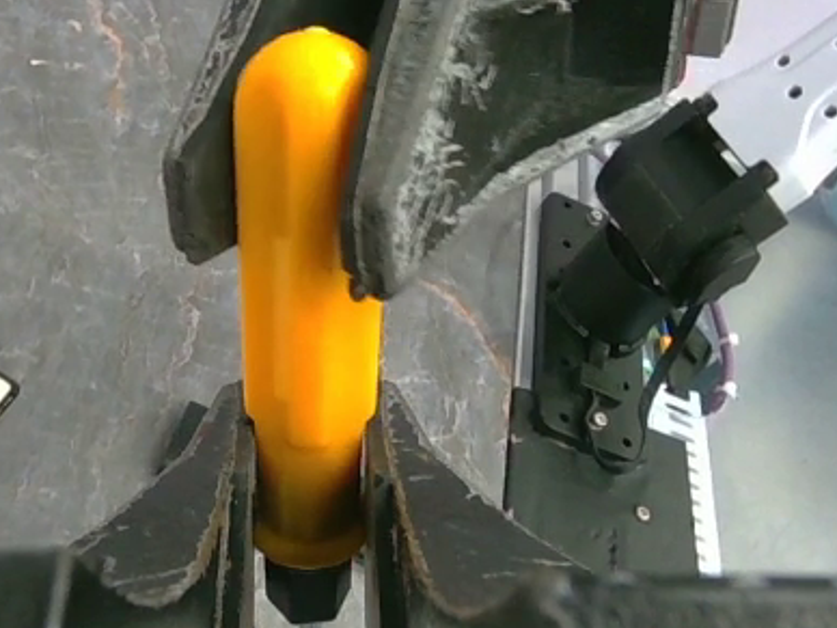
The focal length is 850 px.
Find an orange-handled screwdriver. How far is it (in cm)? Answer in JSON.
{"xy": [311, 342], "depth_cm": 10.5}
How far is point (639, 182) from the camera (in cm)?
43.2
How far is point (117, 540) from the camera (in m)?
0.082
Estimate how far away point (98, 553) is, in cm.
7.8
